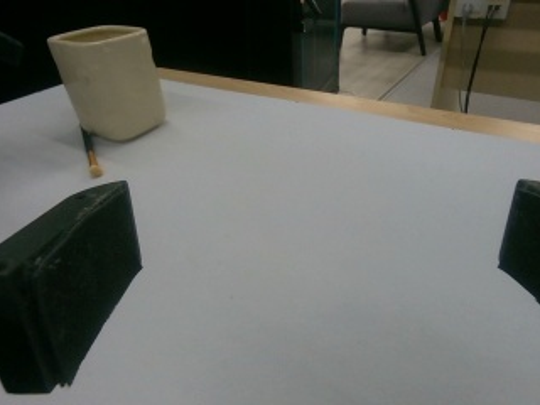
camera-to-point at (248,296) distance: 9.2 inches.
range to the cup located at (108,80): 15.1 inches.
depth difference (the point at (468,387) farther than the point at (122,196)): 3.5 inches.
which nearer the point at (210,264) or the point at (343,184): The point at (210,264).
distance from camera to the point at (498,68): 51.8 inches.
viewer distance to the point at (436,201): 11.5 inches.
